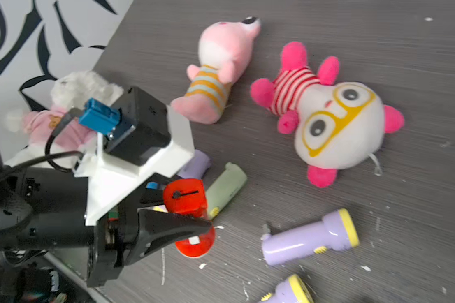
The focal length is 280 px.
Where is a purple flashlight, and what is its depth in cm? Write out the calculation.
Location: (309, 241)
Edge pixels: (263, 256), (354, 225)
Span in the image = √((354 - 263)² + (256 - 225)²) = 96 px
True span ≈ 11.9 cm
Depth = focal length · true span / span in the image = 280 · 11.9 / 96 = 34.7 cm
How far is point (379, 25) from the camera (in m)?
0.460
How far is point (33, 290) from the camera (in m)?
0.454
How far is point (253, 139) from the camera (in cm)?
46.7
